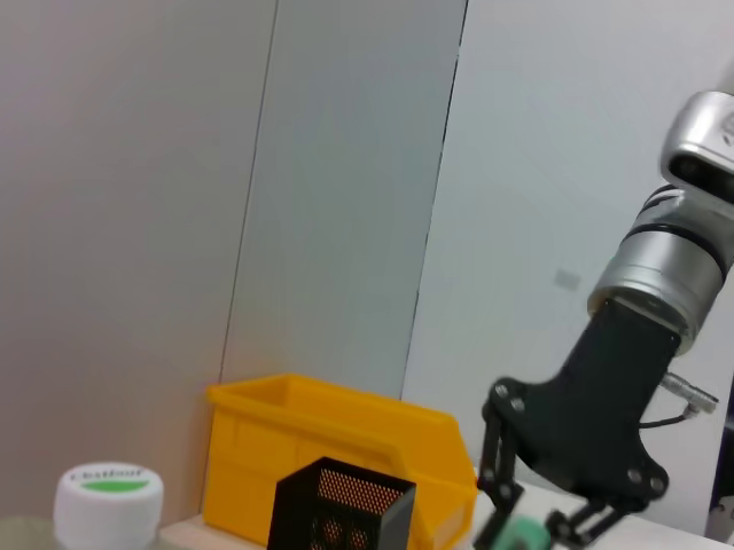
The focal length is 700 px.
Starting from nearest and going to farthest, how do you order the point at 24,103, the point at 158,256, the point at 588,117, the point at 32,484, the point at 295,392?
the point at 24,103 < the point at 32,484 < the point at 158,256 < the point at 295,392 < the point at 588,117

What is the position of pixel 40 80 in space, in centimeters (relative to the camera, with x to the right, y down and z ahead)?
(-19.6, -12.2, 43.5)

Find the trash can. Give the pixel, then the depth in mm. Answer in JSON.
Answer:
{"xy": [344, 437], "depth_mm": 550}

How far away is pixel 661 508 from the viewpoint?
2.826 feet

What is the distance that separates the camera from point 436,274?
986 millimetres

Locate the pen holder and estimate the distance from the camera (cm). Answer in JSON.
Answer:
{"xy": [337, 511], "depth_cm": 42.3}

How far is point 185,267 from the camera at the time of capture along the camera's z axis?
57.5 centimetres

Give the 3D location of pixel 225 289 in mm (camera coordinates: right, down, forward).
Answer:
(-120, 10, 624)

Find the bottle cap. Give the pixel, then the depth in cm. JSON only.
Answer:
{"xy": [108, 504], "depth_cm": 20.9}

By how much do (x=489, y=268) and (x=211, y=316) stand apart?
18.21 inches

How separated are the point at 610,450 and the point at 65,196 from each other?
36.7cm

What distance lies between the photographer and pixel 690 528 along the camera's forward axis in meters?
0.845

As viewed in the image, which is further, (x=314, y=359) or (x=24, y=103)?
(x=314, y=359)

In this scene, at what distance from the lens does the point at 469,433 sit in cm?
96.3

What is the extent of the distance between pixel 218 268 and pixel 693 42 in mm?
651

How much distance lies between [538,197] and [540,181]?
0.021m

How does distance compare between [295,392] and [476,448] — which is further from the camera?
[476,448]

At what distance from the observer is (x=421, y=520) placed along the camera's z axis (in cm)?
51.9

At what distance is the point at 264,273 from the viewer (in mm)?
670

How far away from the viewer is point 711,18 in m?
0.855
